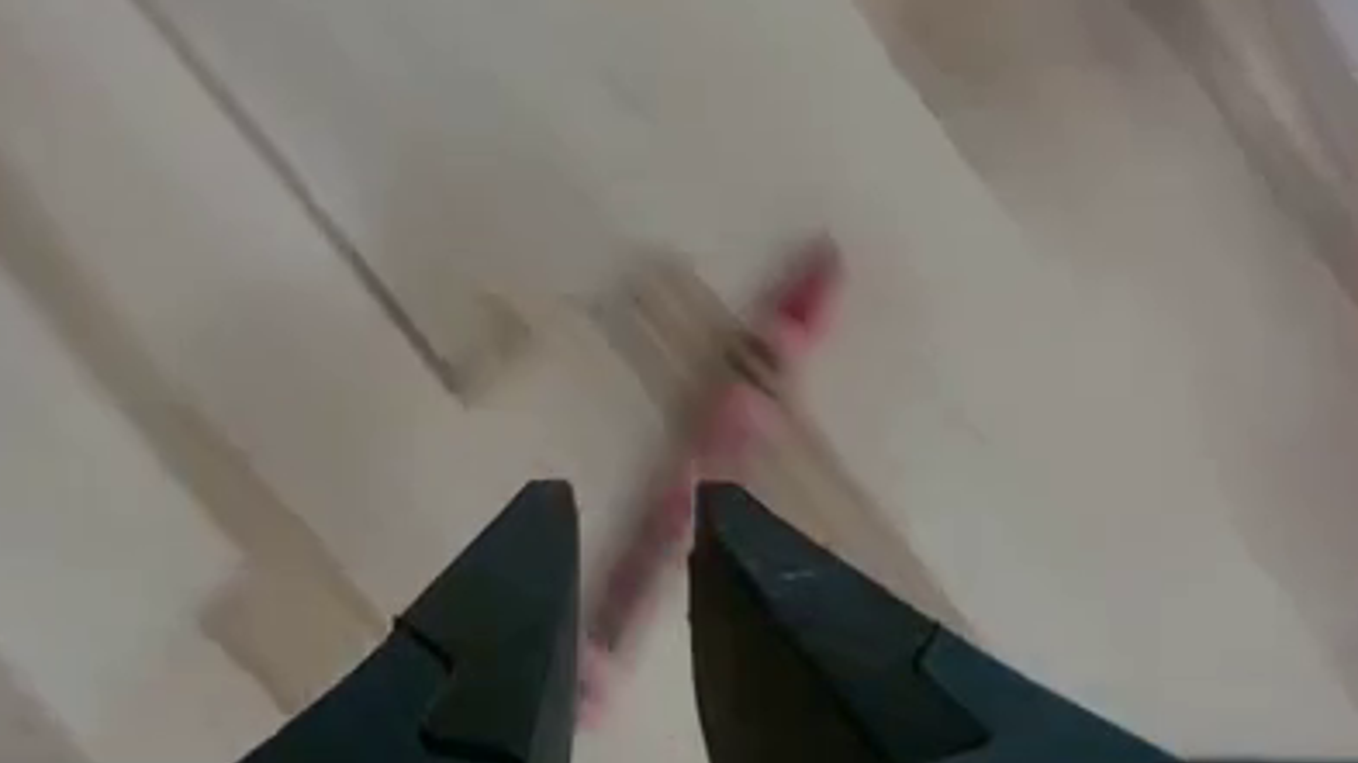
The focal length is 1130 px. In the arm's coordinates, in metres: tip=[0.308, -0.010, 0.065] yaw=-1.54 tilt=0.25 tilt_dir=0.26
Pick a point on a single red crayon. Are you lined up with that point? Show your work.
Single red crayon: pixel (710, 419)
Spot straight below the gripper: (634, 418)
Gap right in the image ≈ 0.013 m
Gap up in the image ≈ 0.000 m
Image right, in the arm's axes = (cos(yaw), sin(yaw)) = (cos(-1.54), sin(-1.54)) = (0.031, -1.000)
Image up, in the arm's axes = (-sin(yaw), cos(yaw)) = (1.000, 0.031)
Move = gap right × image right + gap up × image up = 0.013 × (0.031, -1.000) + 0.000 × (1.000, 0.031) = (0.000, -0.013) m
Target = tip + move = (0.308, -0.010) + (0.000, -0.013) = (0.308, -0.023) m
Distance to move = √(0.000² + (-0.013)²) = 0.013 m
Lined up (within 0.02 m)? 0.013 < 0.02, so yes
